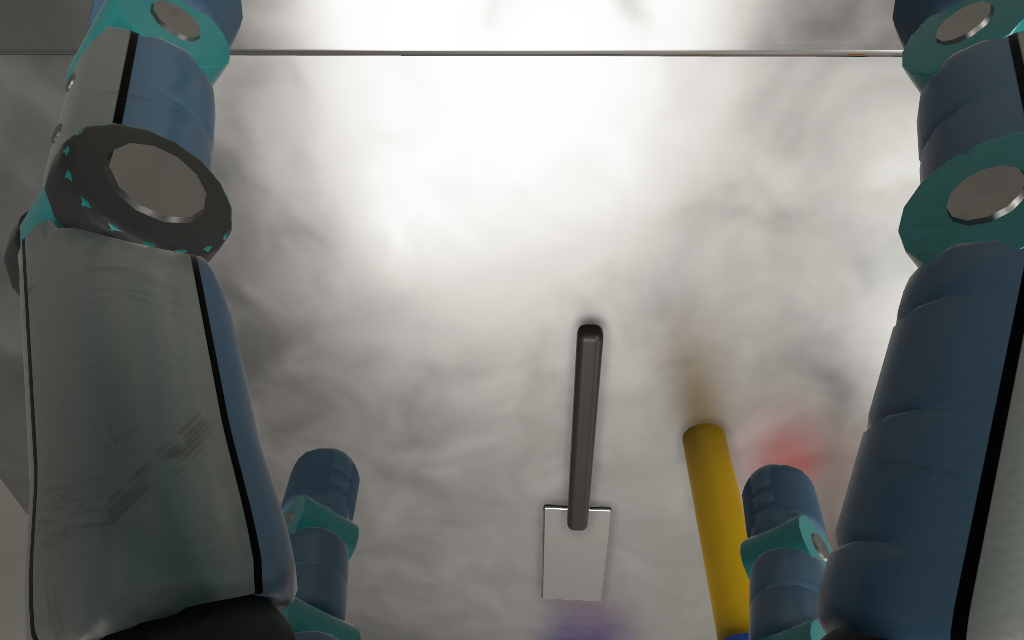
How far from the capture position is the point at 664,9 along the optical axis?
26.5 centimetres

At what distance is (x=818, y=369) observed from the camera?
0.405 meters

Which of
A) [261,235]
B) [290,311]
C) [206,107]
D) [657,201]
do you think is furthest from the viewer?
[290,311]

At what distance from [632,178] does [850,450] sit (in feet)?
0.818

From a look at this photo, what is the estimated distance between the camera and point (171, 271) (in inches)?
2.25

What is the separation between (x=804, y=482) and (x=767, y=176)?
0.723 feet

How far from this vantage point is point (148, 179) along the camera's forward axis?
6.1cm

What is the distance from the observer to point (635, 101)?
313 millimetres

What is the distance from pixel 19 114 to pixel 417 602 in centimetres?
46.3

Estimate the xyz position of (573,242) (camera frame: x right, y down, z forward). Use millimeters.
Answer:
(32, -41, 361)

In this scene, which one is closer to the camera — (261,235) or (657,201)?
(657,201)

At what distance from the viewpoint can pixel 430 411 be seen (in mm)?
447

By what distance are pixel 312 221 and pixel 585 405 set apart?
0.190m

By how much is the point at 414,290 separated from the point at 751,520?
0.271m

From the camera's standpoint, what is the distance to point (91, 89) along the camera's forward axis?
66 millimetres

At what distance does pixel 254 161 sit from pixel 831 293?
31.1 cm

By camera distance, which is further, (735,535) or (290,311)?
(290,311)

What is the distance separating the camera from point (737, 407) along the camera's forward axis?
0.428m

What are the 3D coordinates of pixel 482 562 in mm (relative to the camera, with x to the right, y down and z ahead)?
(-24, 196, 552)

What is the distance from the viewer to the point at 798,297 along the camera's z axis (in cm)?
37.4

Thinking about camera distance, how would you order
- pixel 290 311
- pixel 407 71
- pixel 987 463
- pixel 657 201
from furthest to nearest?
pixel 290 311 → pixel 657 201 → pixel 407 71 → pixel 987 463

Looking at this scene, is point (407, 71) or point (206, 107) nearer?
point (206, 107)

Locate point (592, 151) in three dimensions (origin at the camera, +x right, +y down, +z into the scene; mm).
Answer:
(39, -81, 329)
